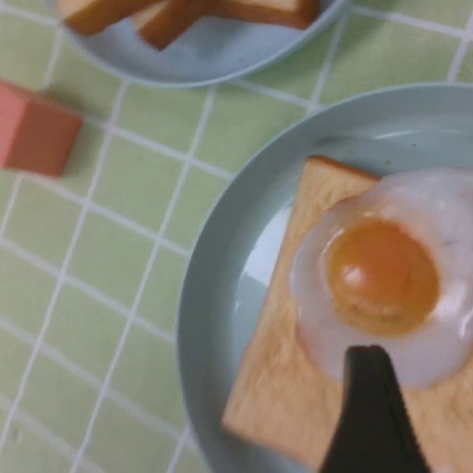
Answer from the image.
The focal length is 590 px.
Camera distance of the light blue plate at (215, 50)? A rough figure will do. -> 270 millimetres
